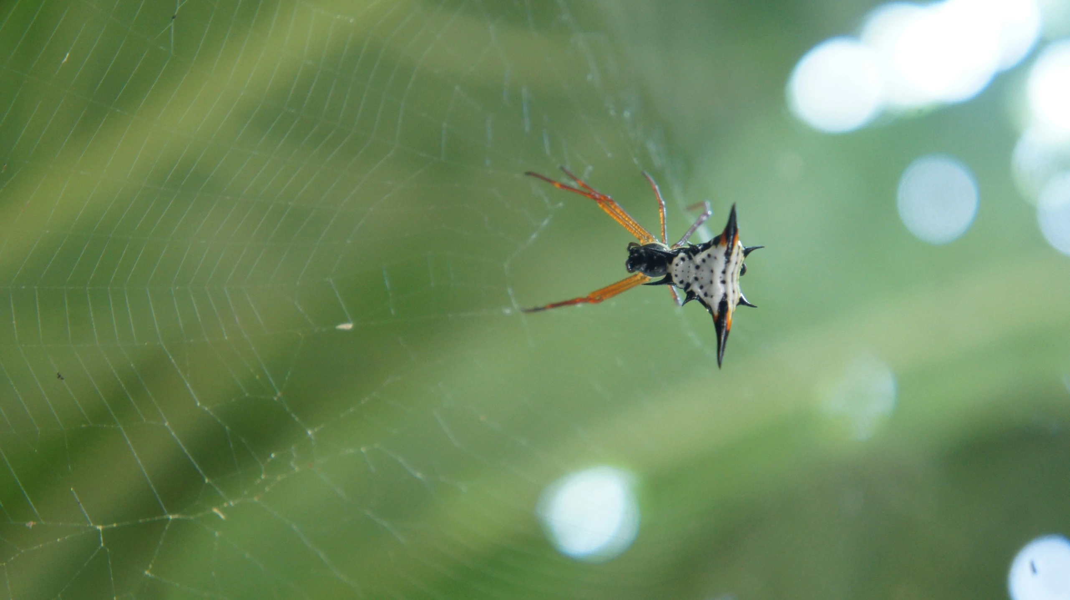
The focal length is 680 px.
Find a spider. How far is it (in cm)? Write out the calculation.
Location: (673, 261)
Endpoints: (525, 173), (752, 304)
Apparent size = √((752 - 525)² + (304 - 173)²) = 262 px
Real size ≈ 1.7 cm
Depth = focal length · real size / apparent size = 680 · 1.7 / 262 = 4.4 cm
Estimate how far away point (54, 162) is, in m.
0.032
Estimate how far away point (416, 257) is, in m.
0.052
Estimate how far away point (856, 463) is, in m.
0.070
